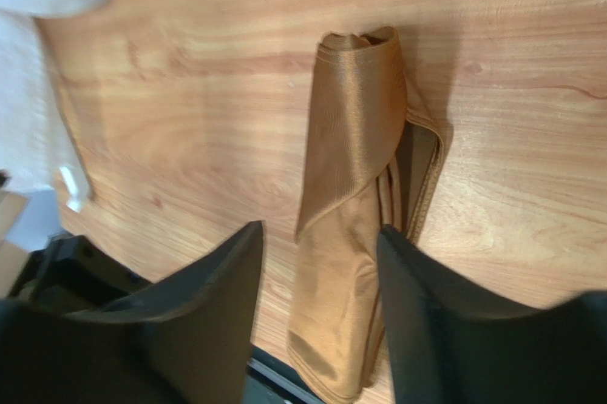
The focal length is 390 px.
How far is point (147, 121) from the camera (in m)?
0.43
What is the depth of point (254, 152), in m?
0.33
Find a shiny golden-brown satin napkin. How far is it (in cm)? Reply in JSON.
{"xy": [374, 156], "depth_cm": 21.7}
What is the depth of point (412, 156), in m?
0.24
